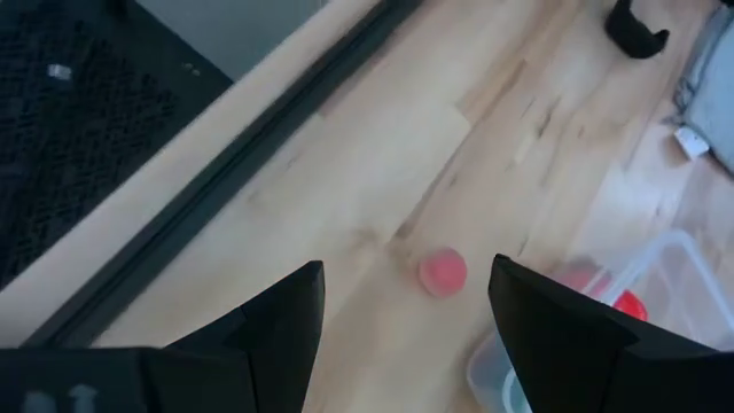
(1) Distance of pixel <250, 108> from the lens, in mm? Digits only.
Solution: 220
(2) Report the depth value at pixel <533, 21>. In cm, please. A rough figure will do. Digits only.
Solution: 34
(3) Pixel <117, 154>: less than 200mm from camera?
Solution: No.
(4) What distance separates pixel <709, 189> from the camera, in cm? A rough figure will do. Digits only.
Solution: 40
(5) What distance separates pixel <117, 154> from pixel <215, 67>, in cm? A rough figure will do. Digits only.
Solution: 16
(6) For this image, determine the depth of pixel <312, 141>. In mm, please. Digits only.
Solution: 242
